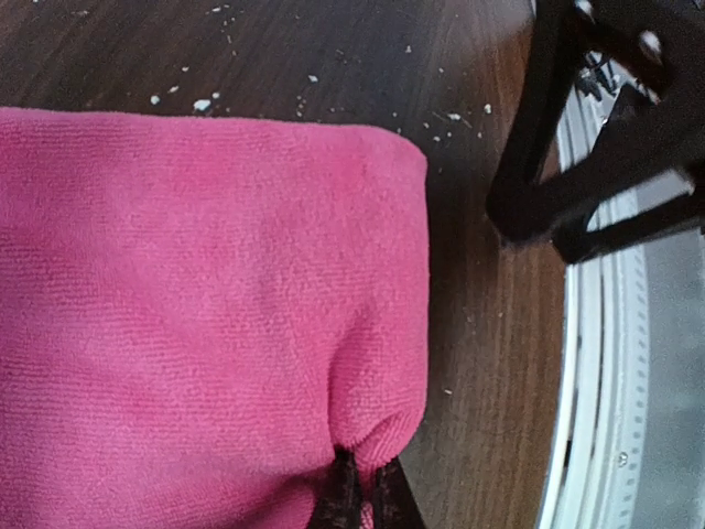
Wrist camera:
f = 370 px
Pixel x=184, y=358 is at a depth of 2.9 inches.
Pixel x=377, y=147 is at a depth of 4.1 inches.
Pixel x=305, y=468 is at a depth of 3.2 inches.
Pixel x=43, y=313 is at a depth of 2.4 inches.
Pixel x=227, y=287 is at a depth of 3.2 inches.
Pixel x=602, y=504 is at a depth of 6.4 inches.
